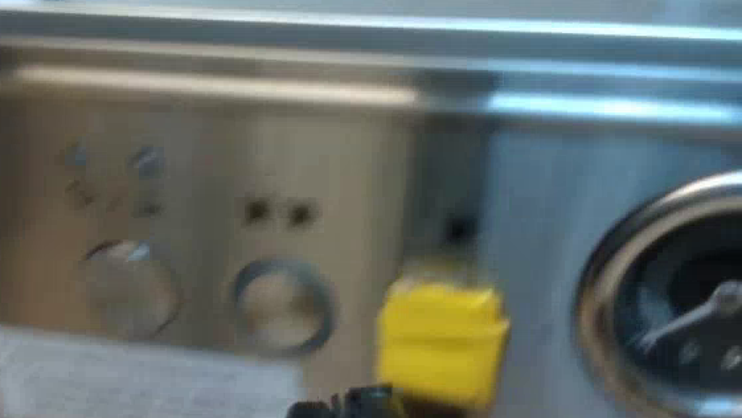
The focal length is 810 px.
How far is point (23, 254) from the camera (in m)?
0.157
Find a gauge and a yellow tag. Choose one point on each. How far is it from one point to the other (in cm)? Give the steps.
Gauge: pixel (676, 314), depth ≈ 13.4 cm
Yellow tag: pixel (441, 340), depth ≈ 14.3 cm
Gap across the image ≈ 3.8 cm
Depth gap = 14.3 - 13.4 = 0.9 cm
Total distance = √(gap across the image² + depth gap²) = √(3.8² + 0.9²) = 3.9 cm
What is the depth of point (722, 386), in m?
0.138
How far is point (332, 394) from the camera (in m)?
0.158
